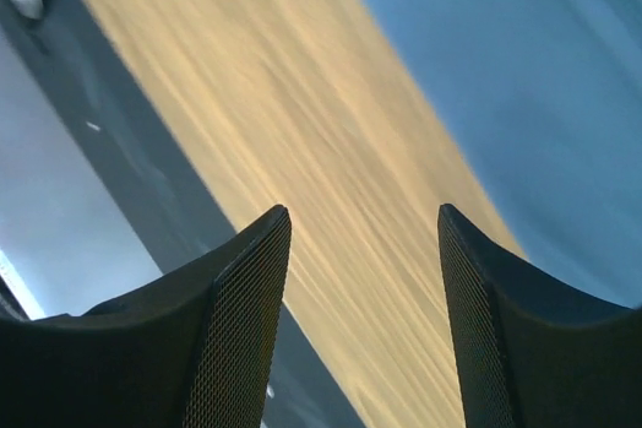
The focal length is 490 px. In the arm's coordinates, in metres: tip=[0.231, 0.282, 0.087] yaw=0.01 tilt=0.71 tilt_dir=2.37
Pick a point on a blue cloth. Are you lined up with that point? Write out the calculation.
Blue cloth: pixel (571, 5)
Going straight down, the gripper lands at: (454, 142)
Gap right in the image ≈ 0.041 m
Gap up in the image ≈ 0.058 m
Image right, in the arm's axes = (cos(yaw), sin(yaw)) = (cos(0.01), sin(0.01)) = (1.000, 0.010)
Image up, in the arm's axes = (-sin(yaw), cos(yaw)) = (-0.010, 1.000)
Move = gap right * image right + gap up * image up = 0.041 * (1.000, 0.010) + 0.058 * (-0.010, 1.000) = (0.040, 0.058) m
Goal = tip + move = (0.231, 0.282) + (0.040, 0.058) = (0.271, 0.340) m
Length of the move = sqrt(0.040^2 + 0.058^2) = 0.070 m
Lined up (within 0.02 m)? 0.070 >= 0.02, so no
